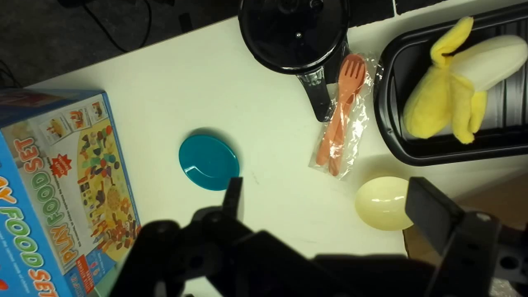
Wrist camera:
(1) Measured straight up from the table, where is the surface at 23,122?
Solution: It's 5.3 inches up.
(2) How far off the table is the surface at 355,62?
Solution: Its height is 0.7 inches.
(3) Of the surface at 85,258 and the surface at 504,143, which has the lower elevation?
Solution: The surface at 504,143 is lower.
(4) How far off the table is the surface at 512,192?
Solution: It's 0.8 inches up.
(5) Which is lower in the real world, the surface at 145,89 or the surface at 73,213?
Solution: It's the surface at 145,89.
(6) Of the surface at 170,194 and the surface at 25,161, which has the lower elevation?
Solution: The surface at 170,194 is lower.
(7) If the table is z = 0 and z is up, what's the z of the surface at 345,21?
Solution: Its height is 0.8 inches.
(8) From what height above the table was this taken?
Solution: The camera is at 14.9 inches.
